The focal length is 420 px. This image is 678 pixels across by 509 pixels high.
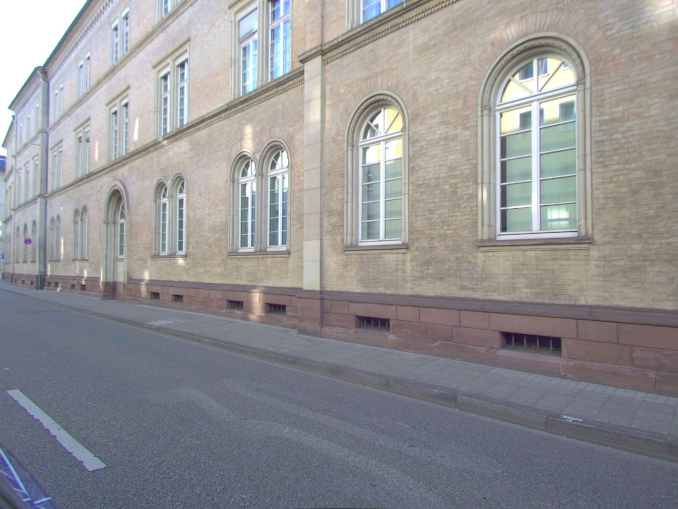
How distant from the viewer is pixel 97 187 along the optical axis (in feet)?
67.5

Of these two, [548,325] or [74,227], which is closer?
[548,325]

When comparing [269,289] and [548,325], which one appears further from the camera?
[269,289]

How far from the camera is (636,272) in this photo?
503 centimetres

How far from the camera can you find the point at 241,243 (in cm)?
1209

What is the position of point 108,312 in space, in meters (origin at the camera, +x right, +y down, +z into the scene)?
(-7.75, 1.88, 14.29)

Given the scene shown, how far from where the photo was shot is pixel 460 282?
663 centimetres

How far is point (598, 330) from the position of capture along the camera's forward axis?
524 cm

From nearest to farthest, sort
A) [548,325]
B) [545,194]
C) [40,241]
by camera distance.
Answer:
[548,325] → [545,194] → [40,241]

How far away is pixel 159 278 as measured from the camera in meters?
15.2

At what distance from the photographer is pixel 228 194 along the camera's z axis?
12108mm

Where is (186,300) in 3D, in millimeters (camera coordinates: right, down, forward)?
(-4872, 1440, 13593)

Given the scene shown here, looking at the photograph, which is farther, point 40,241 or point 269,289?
point 40,241

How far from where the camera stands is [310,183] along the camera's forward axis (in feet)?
29.6

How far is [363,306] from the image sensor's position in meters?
7.93

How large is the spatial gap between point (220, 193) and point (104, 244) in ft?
33.6

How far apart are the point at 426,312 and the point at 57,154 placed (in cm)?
2786

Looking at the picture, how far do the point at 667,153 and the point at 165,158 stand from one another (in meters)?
14.7

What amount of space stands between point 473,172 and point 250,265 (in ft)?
22.0

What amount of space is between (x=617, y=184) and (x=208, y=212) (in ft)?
35.3

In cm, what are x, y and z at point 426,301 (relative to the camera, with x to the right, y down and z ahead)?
(146, 77, 702)

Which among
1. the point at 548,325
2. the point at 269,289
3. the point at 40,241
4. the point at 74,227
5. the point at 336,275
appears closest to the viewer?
the point at 548,325

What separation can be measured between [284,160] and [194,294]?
5.33m
